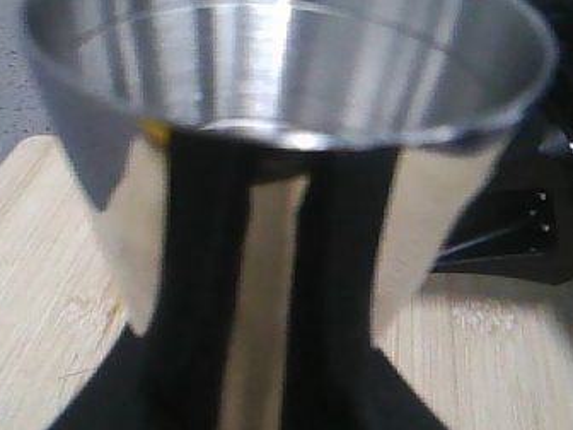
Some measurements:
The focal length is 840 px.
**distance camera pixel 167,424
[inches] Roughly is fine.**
It's roughly 4in from the lens.

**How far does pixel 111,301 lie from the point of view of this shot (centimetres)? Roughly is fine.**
Depth: 27cm.

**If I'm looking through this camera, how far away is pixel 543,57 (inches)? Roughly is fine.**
Close to 3in.

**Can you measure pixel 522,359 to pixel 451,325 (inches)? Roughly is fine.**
Around 1in, point to point.

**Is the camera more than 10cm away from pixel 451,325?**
yep

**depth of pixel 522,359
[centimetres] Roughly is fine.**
25cm or so.

